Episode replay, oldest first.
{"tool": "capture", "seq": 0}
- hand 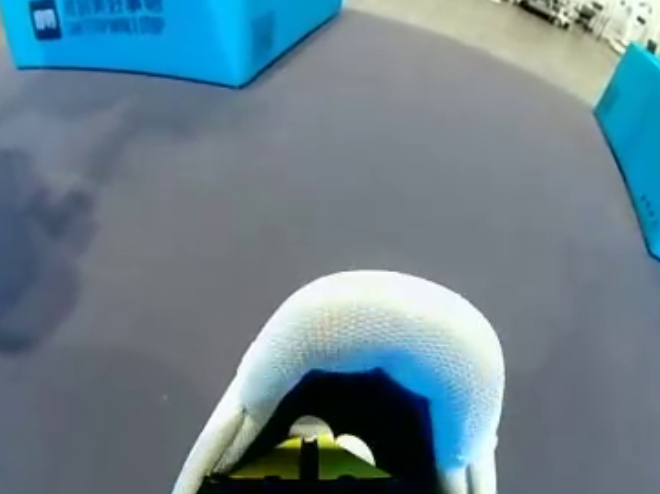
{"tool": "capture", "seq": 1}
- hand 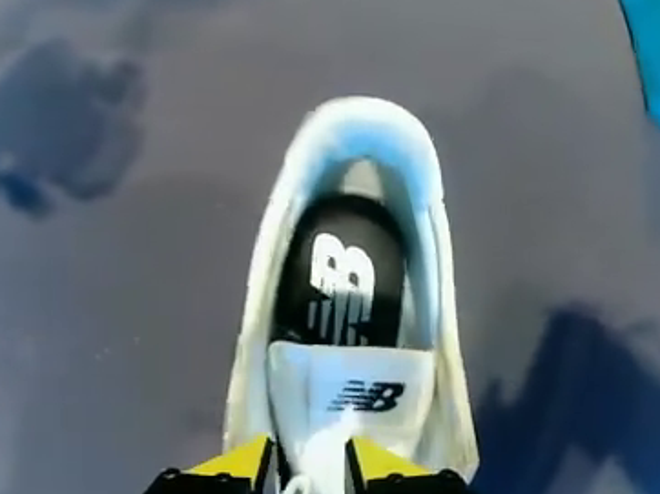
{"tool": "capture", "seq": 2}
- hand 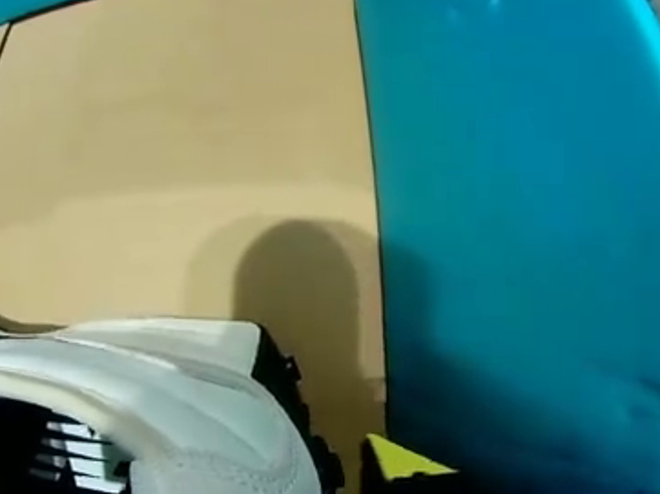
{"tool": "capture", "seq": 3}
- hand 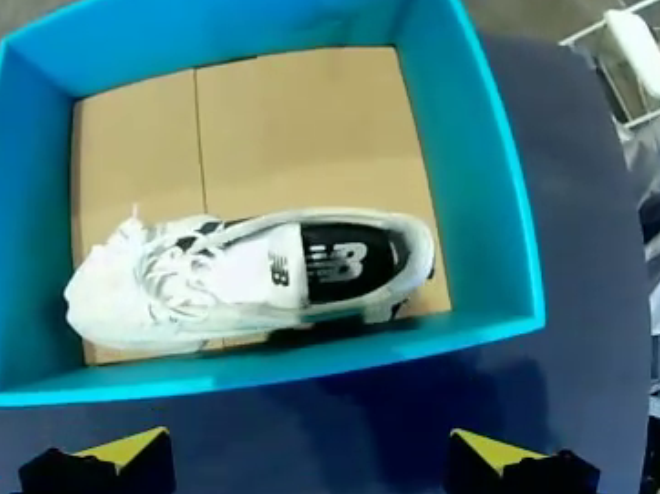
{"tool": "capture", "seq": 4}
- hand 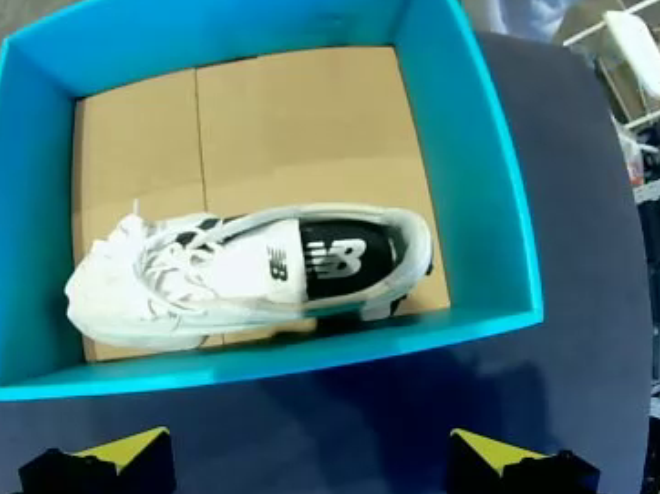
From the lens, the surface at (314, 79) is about thirty-seven centimetres away.
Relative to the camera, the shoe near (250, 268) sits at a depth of twenty-four centimetres.
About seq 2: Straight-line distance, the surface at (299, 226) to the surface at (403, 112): six centimetres.
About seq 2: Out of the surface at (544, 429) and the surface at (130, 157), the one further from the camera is the surface at (130, 157).
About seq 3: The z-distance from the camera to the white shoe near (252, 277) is twenty-three centimetres.
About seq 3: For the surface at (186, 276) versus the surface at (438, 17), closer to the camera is the surface at (186, 276).
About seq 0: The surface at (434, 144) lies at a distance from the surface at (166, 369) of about twenty-five centimetres.
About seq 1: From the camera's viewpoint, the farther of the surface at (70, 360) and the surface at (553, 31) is the surface at (553, 31).
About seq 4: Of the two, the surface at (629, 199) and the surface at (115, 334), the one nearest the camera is the surface at (115, 334).
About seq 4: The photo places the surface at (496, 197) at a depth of twenty-four centimetres.
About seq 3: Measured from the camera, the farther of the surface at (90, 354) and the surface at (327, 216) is the surface at (90, 354).
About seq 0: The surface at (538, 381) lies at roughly eighteen centimetres from the camera.
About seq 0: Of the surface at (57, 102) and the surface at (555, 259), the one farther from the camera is the surface at (57, 102).
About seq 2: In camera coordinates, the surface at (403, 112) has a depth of fourteen centimetres.
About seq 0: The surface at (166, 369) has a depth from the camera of sixteen centimetres.
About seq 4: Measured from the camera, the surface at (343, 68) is thirty-seven centimetres away.
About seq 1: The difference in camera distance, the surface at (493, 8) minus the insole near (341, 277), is ten centimetres.
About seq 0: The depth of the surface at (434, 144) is thirty centimetres.
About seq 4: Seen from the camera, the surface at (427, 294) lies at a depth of thirty-four centimetres.
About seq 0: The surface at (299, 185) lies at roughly twenty-four centimetres from the camera.
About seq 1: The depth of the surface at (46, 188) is twenty-two centimetres.
